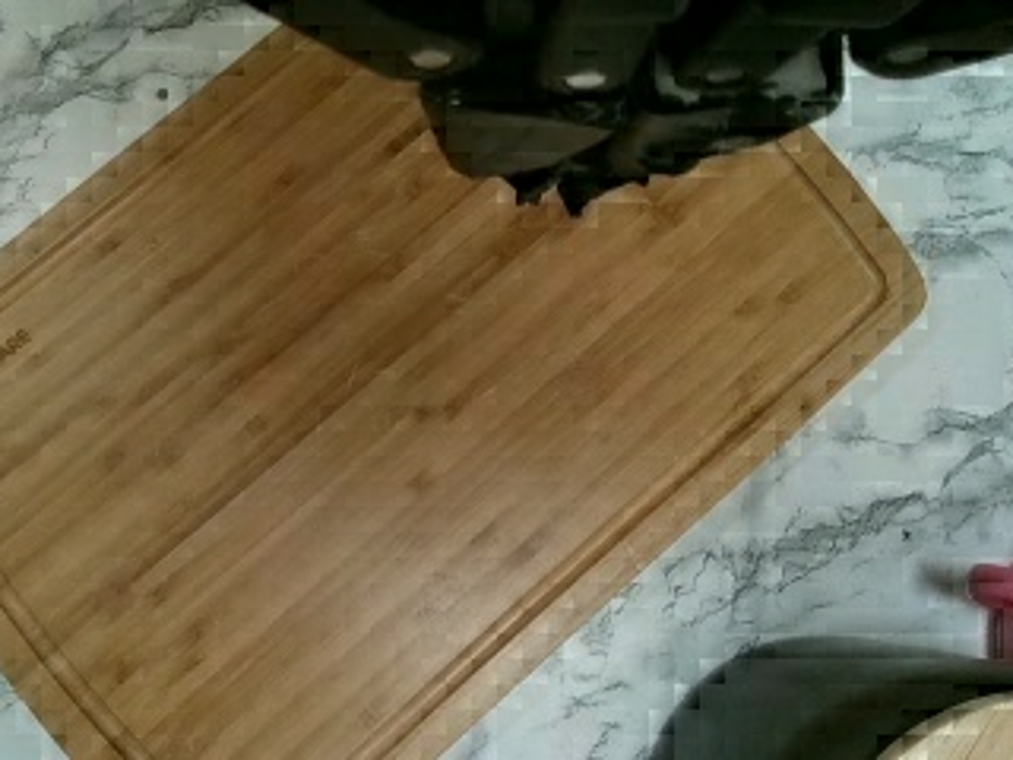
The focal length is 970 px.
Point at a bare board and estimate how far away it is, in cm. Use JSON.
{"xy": [321, 476], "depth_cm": 42.3}
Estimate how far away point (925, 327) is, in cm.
43.6
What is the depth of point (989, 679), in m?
0.295
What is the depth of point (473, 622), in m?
0.411
